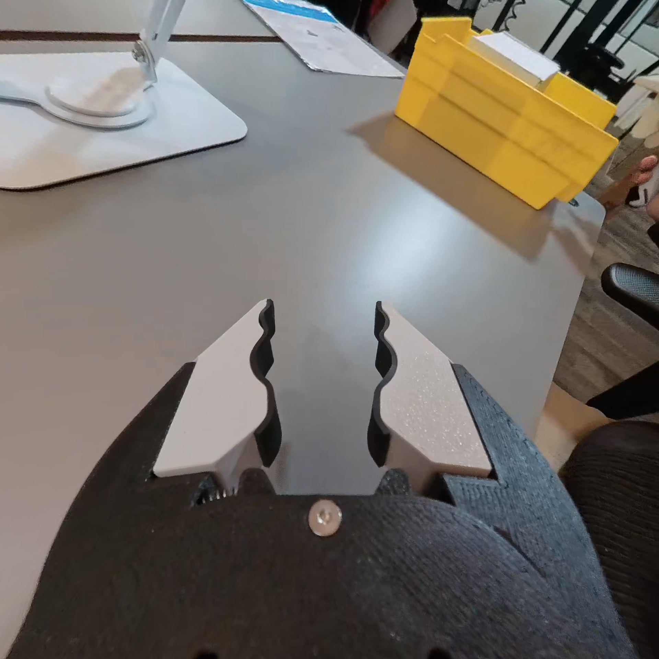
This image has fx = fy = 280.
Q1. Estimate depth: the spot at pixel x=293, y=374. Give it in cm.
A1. Roughly 18.0 centimeters

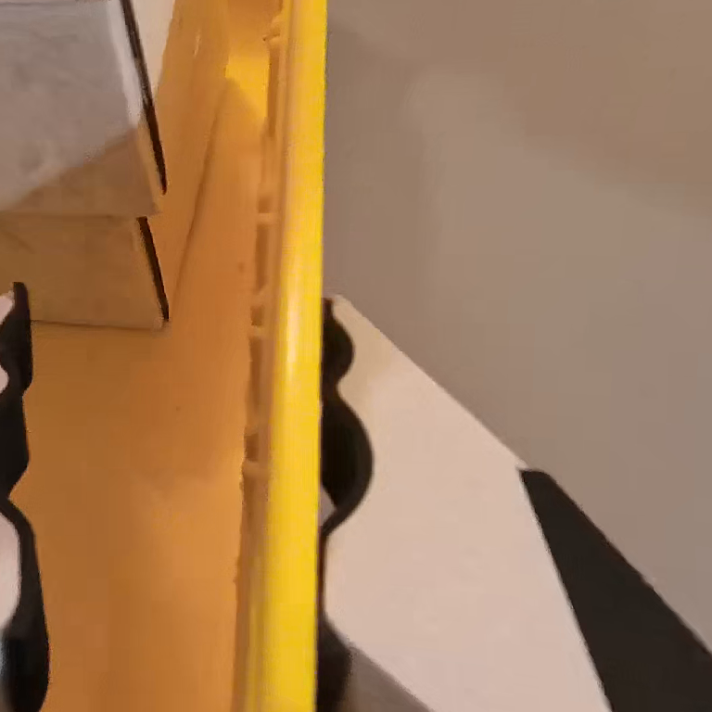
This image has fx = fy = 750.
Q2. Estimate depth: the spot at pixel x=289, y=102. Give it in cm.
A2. Roughly 11.5 centimeters

